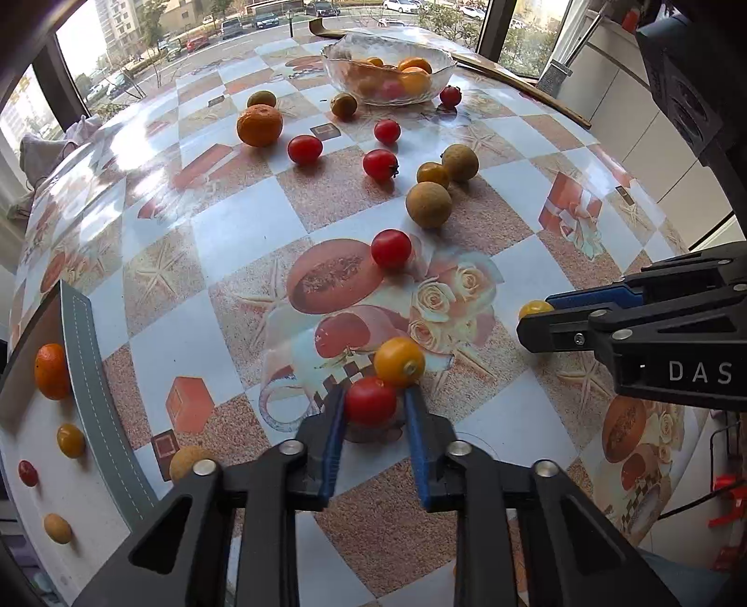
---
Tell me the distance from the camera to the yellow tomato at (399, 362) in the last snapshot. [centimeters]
Roughly 11.4 centimeters
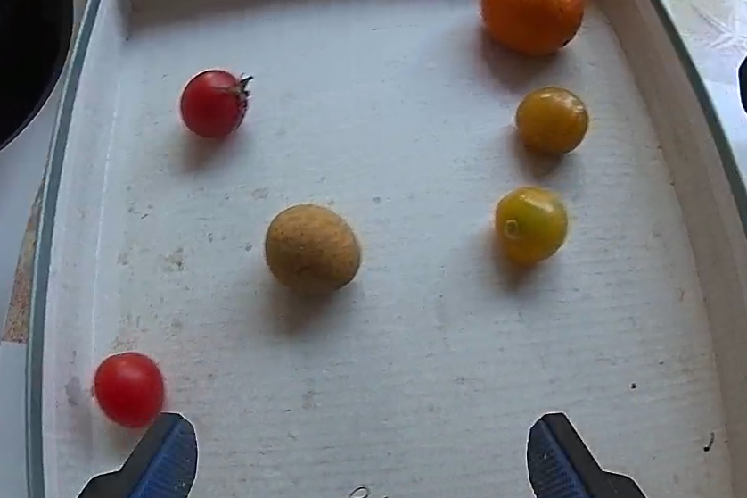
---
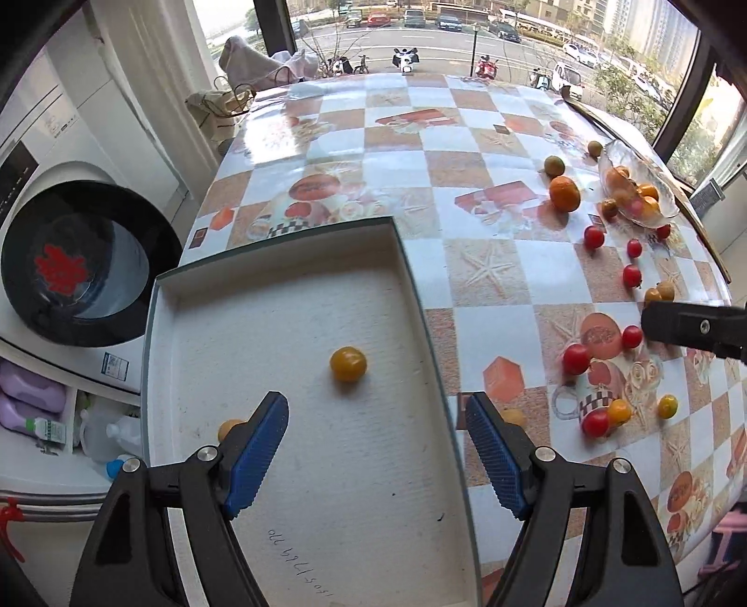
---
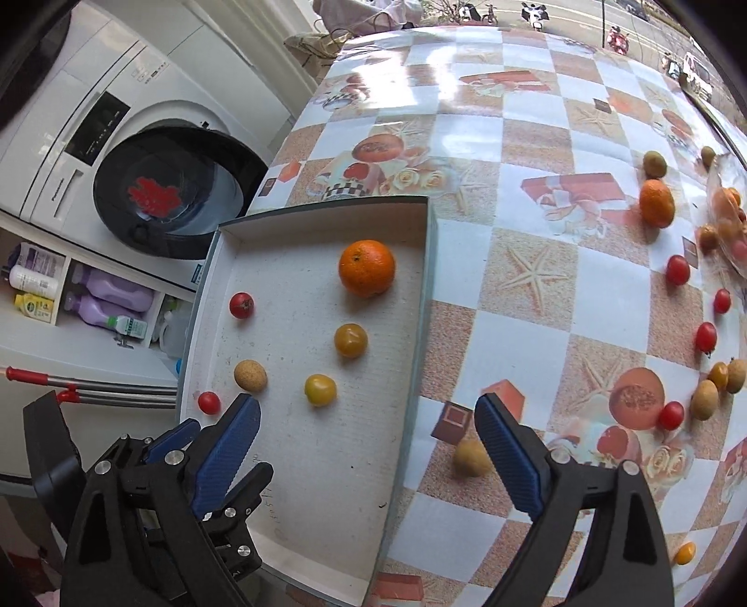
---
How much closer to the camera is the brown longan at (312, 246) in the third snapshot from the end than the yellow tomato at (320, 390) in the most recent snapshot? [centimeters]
3.9 centimeters
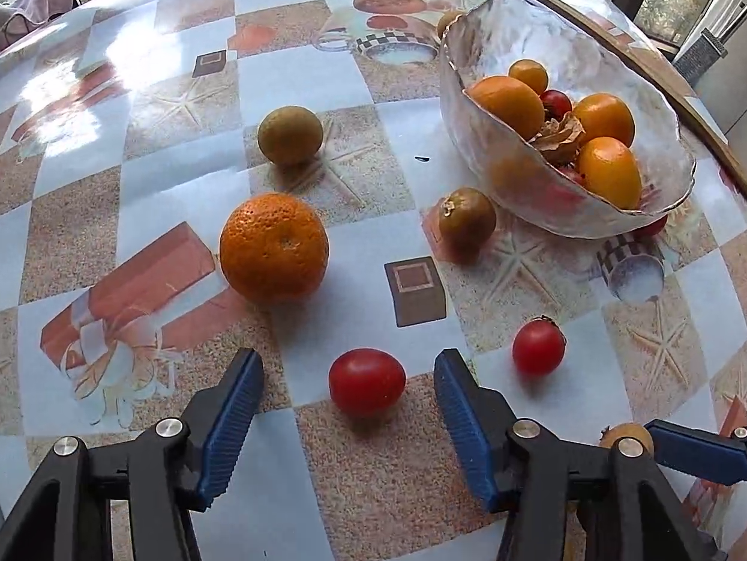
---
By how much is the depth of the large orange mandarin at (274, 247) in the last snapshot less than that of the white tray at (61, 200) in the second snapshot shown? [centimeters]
4.0 centimeters
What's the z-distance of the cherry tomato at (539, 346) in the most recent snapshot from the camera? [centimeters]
Roughly 11.2 centimeters
